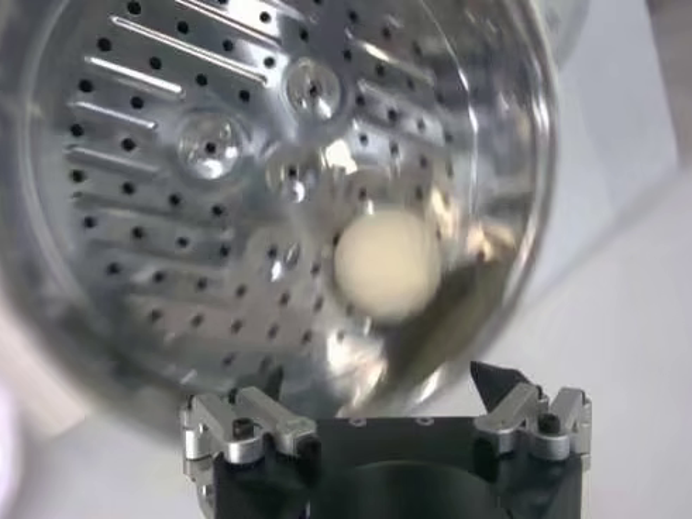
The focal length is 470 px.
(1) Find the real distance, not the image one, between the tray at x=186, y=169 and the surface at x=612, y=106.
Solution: 56.9 centimeters
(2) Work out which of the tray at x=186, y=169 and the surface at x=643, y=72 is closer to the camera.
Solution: the tray at x=186, y=169
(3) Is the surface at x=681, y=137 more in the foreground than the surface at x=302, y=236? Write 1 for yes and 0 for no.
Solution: 0
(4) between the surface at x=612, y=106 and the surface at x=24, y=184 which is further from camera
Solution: the surface at x=612, y=106
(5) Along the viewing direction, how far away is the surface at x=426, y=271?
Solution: 29.4 centimeters
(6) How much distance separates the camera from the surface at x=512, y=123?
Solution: 29.9 centimeters
